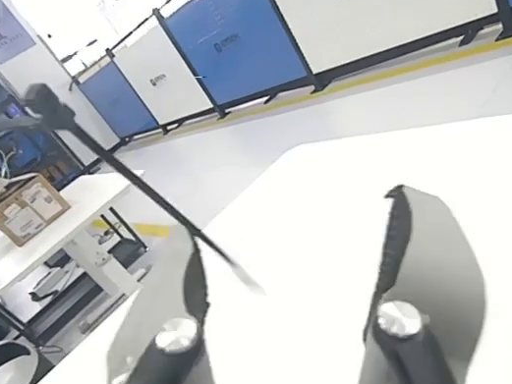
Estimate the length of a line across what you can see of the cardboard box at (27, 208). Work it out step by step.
Physical span ≈ 24.4 cm
Edges: (3, 233), (51, 185)
Apparent span = √((51 − 3)² + (233 − 185)²) = 68 px
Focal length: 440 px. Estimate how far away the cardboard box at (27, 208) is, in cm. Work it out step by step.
Distance = focal length × physical span ÷ apparent span = 440 × 24.4 ÷ 68 = 157.9 cm
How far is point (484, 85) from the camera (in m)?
1.95
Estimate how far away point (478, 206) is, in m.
0.36
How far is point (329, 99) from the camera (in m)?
2.81
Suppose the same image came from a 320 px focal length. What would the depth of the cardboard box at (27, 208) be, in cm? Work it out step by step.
Distance = focal length × physical span ÷ apparent span = 320 × 24.4 ÷ 68 = 114.8 cm
